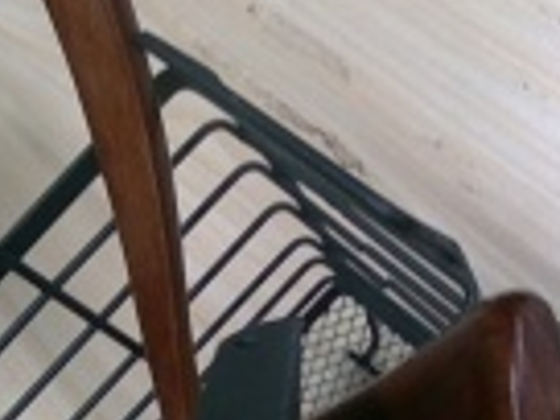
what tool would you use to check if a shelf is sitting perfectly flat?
a spirit level

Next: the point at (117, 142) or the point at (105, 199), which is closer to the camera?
The point at (117, 142).

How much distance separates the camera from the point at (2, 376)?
32.0 cm.

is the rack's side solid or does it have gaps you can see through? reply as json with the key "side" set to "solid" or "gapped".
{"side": "gapped"}

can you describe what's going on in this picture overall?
it's a blurry close-up of a dark rack made of bent bars, over a pale surface with wood-like streaks. a long brown piece that looks like wood crosses in front of it on the left, and a shiny rounded brown object sits in the bottom right corner.

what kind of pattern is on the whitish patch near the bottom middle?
a honeycomb-like mesh pattern

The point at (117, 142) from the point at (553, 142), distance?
16.6 cm.

